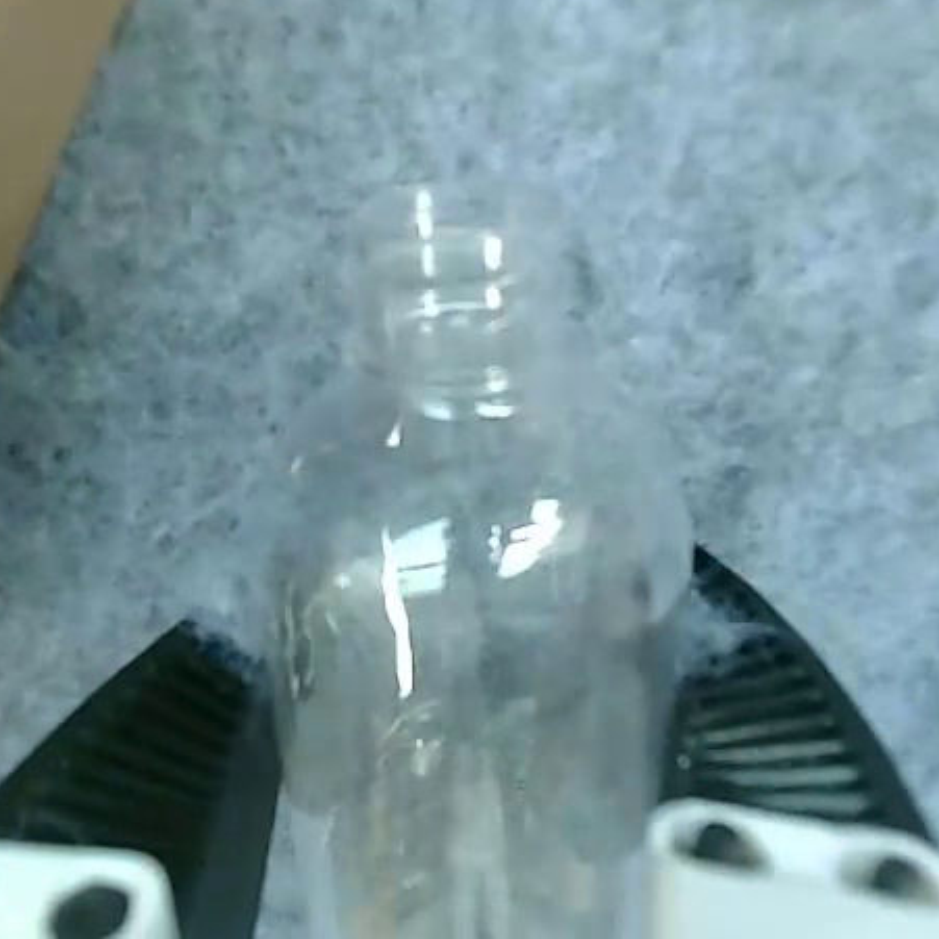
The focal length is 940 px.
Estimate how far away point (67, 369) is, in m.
0.111
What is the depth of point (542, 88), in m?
0.094
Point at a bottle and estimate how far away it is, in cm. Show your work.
Location: (484, 554)
Endpoints: (277, 557), (687, 575)
Span in the image = sqrt((687 - 277)**2 + (575 - 557)**2) = 410 px
Actual span ~ 4.7 cm
Distance from the camera = focal length * actual span / span in the image = 940 * 4.7 / 410 = 10.8 cm
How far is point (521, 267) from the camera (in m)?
0.096
